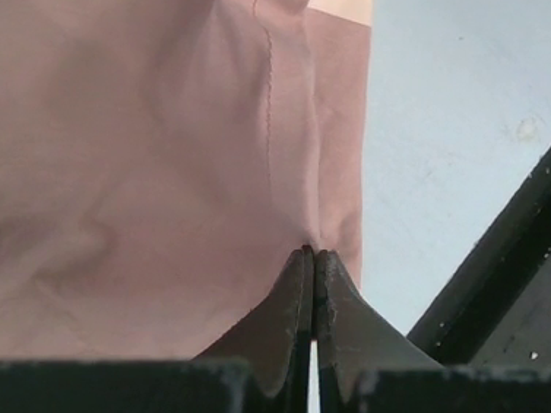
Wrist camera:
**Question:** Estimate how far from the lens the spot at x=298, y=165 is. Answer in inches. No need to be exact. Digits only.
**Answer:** 7

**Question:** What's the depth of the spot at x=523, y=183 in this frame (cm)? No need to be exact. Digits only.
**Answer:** 25

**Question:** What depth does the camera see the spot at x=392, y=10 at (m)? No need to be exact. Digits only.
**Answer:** 0.21

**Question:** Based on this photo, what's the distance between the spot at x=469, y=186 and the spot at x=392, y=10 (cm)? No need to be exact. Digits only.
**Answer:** 8

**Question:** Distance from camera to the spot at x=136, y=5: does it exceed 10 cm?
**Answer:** yes

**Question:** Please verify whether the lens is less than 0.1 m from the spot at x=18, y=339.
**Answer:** no

